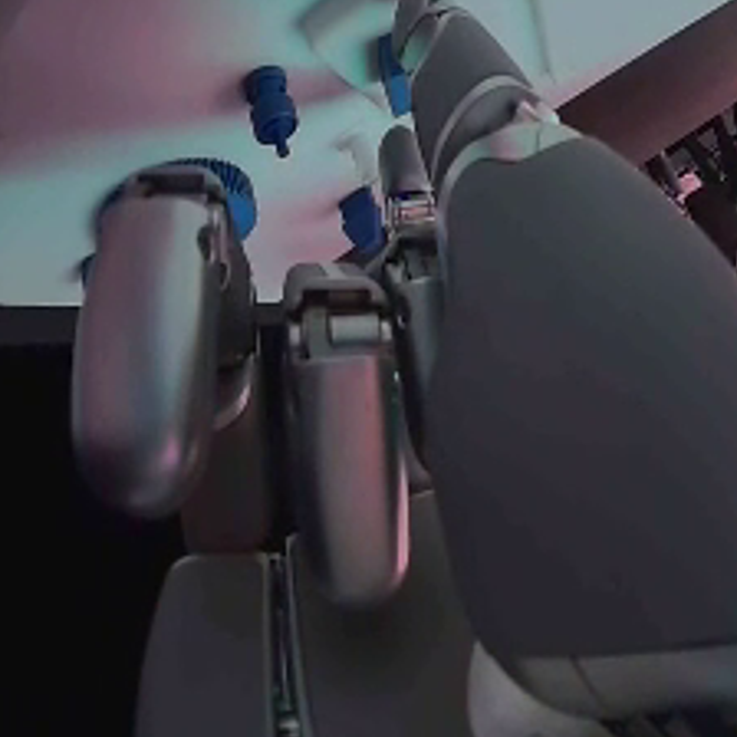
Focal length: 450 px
### Hey, which is nearer the camera, the point at (162, 70) or the point at (287, 235)?
A) the point at (162, 70)
B) the point at (287, 235)
A

### Report the depth value at the point at (686, 24).
A) 0.276 m
B) 0.174 m
C) 0.110 m
B

### Can you see whether the point at (380, 123) or the point at (333, 195) is farther from the camera?
A) the point at (333, 195)
B) the point at (380, 123)
A

### Of the point at (597, 64) and the point at (356, 83), which one is farther from the camera?
A) the point at (597, 64)
B) the point at (356, 83)
A

### How far is it from the point at (162, 70) over to the point at (333, 195)?
A) 0.122 m
B) 0.198 m
A

